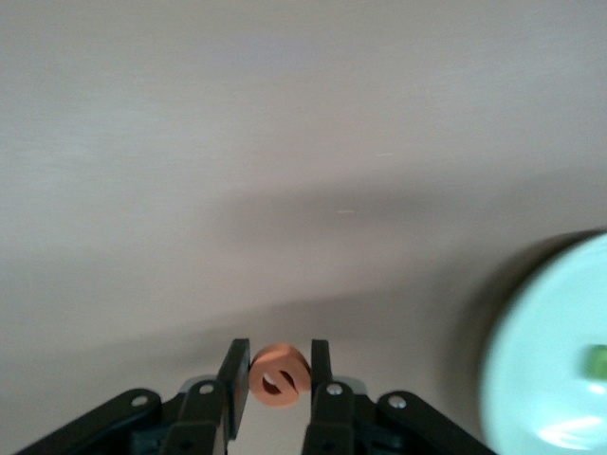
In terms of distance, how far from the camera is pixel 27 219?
0.203m

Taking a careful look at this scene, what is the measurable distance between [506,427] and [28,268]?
30.5 centimetres

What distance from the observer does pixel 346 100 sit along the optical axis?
21.0 cm

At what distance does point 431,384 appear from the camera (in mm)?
239

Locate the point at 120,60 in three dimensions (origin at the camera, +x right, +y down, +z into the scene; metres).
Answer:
(-0.100, -0.091, 0.196)

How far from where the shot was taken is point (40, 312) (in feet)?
0.690

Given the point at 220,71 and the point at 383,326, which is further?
the point at 383,326

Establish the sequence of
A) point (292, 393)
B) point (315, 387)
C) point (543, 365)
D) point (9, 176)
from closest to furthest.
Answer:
point (315, 387) < point (292, 393) < point (9, 176) < point (543, 365)

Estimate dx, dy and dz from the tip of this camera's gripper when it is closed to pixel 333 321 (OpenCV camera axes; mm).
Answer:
(28, -2, 64)

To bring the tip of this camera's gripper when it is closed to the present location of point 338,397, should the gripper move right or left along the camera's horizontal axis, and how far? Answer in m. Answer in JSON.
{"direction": "right", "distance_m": 0.021}

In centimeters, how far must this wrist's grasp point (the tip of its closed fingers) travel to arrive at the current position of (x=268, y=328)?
6.2

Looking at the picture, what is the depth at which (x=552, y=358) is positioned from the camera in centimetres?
24.0

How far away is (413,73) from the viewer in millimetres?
211

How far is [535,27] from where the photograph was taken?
0.700 feet

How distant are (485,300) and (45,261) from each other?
0.266 m

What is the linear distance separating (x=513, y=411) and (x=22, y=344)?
0.306m

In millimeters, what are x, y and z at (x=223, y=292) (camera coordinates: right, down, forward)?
(-49, 38, 219)

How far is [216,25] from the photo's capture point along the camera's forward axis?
198 millimetres

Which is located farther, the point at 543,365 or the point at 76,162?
the point at 543,365

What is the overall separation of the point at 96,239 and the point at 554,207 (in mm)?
278

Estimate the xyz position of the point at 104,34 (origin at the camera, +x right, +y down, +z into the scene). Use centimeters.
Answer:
(-10.7, -10.4, 19.3)

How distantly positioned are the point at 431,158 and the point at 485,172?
0.117 feet

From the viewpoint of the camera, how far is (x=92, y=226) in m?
0.206

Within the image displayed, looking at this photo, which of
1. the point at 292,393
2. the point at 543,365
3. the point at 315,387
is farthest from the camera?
the point at 543,365

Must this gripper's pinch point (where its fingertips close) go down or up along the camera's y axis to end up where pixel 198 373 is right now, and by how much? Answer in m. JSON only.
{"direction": "down", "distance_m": 0.029}

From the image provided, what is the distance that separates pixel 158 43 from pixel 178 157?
6.2cm
